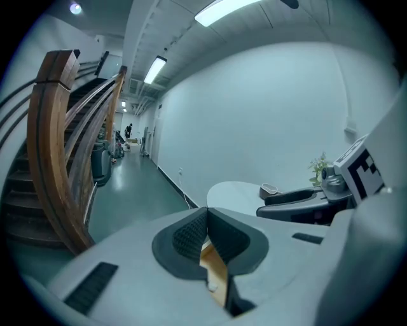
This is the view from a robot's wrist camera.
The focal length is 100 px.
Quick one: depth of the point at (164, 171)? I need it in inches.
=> ~84 inches
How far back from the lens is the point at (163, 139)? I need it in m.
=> ~2.23 meters
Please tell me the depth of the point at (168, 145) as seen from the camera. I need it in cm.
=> ~198 centimeters
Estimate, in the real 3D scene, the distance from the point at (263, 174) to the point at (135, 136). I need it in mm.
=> ~4964 millimeters
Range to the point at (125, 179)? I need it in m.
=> ~1.57 meters
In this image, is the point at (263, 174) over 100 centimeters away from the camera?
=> no
